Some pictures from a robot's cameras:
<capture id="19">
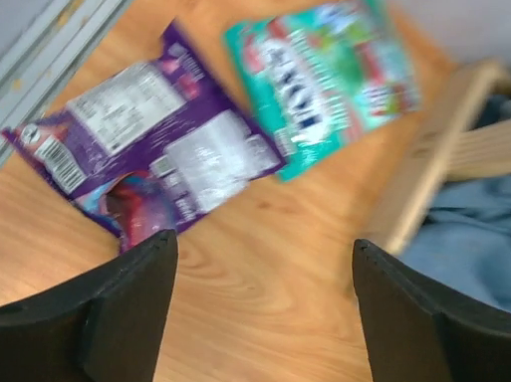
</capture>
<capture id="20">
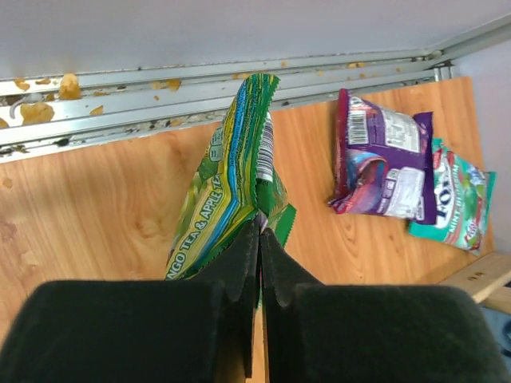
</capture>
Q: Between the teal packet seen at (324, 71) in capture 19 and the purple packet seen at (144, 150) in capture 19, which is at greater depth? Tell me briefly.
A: The teal packet, I'd say.
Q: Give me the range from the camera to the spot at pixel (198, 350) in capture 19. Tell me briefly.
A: 298 mm.
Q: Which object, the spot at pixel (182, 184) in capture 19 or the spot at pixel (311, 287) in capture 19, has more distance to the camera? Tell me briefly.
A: The farther one is the spot at pixel (311, 287) in capture 19.
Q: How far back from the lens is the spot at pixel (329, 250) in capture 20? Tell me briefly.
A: That's 332 mm.
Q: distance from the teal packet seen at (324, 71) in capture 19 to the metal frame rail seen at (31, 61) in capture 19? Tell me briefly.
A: Close to 245 mm.
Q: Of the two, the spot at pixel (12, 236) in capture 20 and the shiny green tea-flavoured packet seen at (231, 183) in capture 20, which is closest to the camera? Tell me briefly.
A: The shiny green tea-flavoured packet seen at (231, 183) in capture 20 sits closer.
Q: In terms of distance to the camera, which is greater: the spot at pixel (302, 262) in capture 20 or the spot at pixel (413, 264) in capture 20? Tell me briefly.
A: It would be the spot at pixel (413, 264) in capture 20.
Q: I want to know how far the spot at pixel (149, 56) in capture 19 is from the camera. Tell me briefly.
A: The camera is 311 mm from the spot at pixel (149, 56) in capture 19.
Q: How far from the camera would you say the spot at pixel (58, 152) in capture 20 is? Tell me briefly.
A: Maybe 205 mm.
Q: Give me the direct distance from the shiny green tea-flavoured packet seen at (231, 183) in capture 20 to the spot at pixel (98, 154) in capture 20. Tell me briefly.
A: About 126 mm.
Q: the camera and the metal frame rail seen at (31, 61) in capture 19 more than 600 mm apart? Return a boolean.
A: false
